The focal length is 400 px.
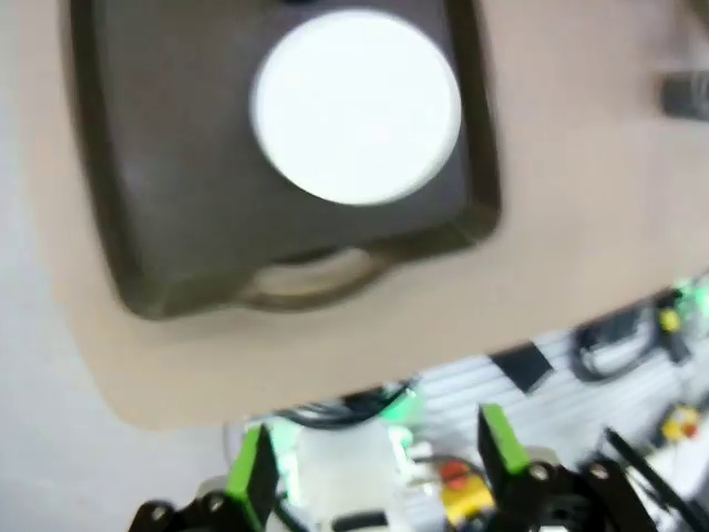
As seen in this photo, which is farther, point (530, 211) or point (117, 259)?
point (530, 211)

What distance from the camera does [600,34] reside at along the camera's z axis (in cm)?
29.2

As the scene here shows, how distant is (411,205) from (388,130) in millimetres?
81

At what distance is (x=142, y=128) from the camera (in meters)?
0.224

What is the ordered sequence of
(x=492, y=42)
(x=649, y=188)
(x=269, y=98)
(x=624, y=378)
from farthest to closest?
(x=624, y=378)
(x=649, y=188)
(x=492, y=42)
(x=269, y=98)

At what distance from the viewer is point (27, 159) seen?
0.692ft

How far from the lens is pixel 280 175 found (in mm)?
260

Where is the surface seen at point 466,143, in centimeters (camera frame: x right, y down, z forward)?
(9.1, -9.8, 28.0)

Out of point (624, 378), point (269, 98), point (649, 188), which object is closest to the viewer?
point (269, 98)

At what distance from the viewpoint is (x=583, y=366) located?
55.5 centimetres

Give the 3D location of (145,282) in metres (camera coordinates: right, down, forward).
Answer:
(-0.140, 0.005, 0.259)

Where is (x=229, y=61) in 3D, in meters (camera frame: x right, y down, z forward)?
(-0.074, -0.135, 0.224)

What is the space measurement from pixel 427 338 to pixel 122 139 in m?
0.293

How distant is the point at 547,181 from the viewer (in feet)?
1.089

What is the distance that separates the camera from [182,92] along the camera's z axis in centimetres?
22.3

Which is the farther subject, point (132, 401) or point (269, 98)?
point (132, 401)

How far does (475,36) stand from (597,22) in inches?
7.31

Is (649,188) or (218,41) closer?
(218,41)

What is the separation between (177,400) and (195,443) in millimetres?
287

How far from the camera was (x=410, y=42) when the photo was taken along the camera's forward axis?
0.199m

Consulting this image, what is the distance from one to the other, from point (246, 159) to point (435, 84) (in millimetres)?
128

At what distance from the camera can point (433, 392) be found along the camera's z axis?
574 mm

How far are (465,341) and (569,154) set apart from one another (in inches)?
8.12
